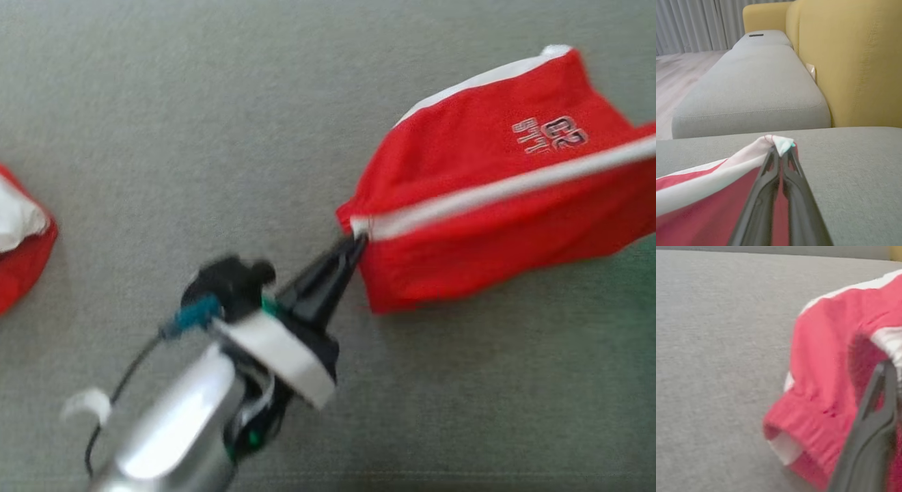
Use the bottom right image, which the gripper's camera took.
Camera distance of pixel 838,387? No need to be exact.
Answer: 0.16 m
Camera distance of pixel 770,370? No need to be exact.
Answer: 0.24 m
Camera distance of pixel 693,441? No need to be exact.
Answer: 0.19 m
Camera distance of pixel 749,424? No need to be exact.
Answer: 0.20 m
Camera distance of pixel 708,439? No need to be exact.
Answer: 0.20 m
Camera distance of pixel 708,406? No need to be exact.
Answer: 0.21 m
